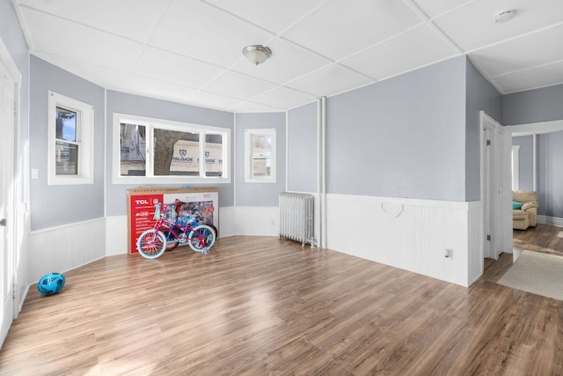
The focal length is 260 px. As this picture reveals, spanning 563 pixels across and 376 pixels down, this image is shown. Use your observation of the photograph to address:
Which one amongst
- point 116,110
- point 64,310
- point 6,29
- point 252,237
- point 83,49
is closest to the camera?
point 6,29

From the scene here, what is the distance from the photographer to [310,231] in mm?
4930

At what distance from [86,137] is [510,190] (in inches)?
271

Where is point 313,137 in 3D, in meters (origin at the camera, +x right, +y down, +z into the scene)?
(0.62, -0.97, 4.98)

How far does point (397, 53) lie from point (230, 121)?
11.9ft

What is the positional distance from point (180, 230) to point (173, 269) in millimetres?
1023

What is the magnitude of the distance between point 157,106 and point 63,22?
230cm

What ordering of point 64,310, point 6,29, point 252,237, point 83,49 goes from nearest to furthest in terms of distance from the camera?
point 6,29, point 64,310, point 83,49, point 252,237

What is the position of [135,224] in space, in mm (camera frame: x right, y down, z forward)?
(-2504, 617, 4406)

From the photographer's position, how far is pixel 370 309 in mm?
2508

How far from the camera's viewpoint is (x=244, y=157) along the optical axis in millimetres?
5688

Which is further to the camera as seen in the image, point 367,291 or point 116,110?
point 116,110

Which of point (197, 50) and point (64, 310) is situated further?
point (197, 50)

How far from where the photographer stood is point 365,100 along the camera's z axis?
406cm

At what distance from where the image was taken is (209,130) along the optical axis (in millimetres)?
5410

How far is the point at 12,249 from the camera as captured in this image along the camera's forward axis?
222 centimetres

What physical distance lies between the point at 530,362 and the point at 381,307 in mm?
1058

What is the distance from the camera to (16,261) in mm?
2398

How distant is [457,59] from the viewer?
10.0ft

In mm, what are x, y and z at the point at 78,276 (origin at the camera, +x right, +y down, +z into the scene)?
(-2624, 1150, 3336)

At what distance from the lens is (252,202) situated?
226 inches

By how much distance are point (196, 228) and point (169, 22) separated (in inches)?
123
